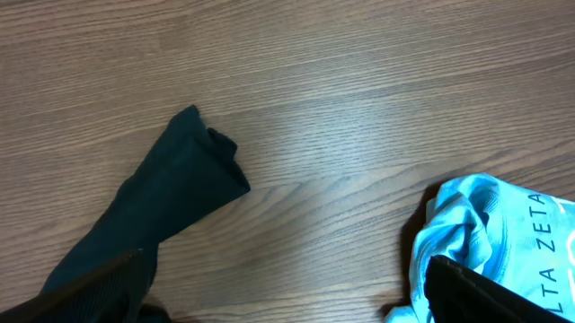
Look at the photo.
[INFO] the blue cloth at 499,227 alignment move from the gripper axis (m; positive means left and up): (-0.21, -0.11)
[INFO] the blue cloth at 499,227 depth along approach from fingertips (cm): 16
